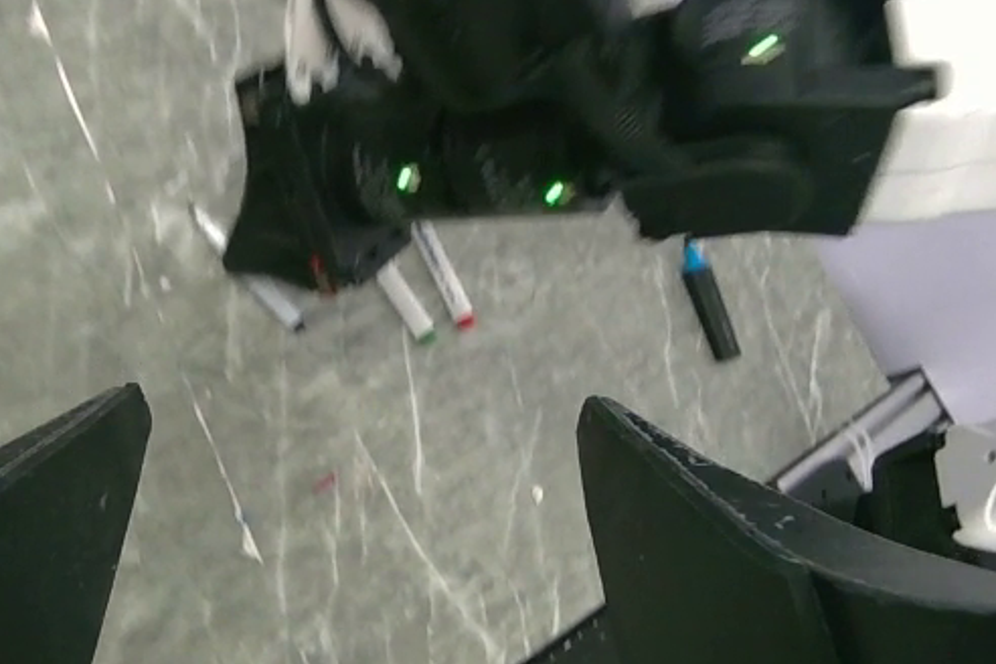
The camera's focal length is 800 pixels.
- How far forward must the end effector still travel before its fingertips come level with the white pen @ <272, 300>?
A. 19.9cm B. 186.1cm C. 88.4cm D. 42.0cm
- A.
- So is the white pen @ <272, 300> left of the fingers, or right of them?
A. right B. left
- B.
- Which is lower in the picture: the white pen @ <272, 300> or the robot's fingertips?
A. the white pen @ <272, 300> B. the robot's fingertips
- B.
